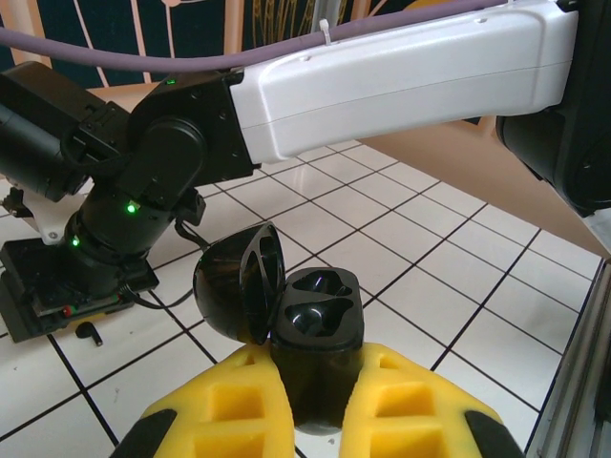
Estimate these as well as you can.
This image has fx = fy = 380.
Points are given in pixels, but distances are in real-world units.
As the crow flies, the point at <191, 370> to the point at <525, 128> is 0.336 metres.
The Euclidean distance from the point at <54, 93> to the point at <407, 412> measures 0.249 metres.
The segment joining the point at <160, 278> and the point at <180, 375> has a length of 0.132 metres.
